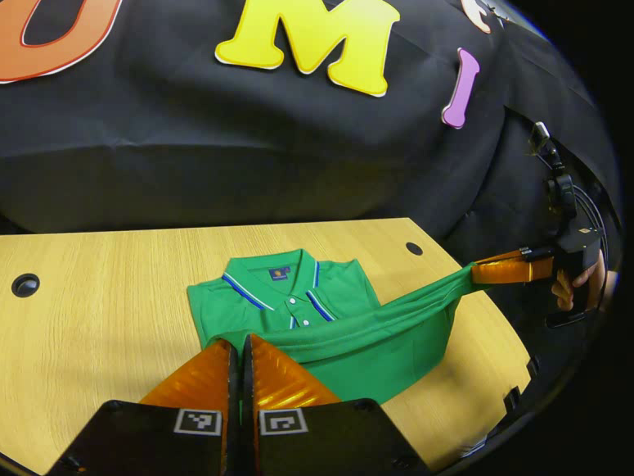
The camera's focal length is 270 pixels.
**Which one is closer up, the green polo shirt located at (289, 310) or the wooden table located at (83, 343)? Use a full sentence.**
Comparing how far the green polo shirt located at (289, 310) and the wooden table located at (83, 343) are from the camera, the nearer is the wooden table.

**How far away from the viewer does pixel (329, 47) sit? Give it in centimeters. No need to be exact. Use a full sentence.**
From the viewpoint of this photo, pixel (329, 47) is 34cm away.

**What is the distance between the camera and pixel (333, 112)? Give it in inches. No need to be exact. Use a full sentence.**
The camera is separated from pixel (333, 112) by 17in.

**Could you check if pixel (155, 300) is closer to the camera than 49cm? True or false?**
True

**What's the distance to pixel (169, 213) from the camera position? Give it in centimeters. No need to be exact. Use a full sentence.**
Pixel (169, 213) is at a depth of 42cm.

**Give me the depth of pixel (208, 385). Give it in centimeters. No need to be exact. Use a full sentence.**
Seen from the camera, pixel (208, 385) lies at a depth of 8cm.

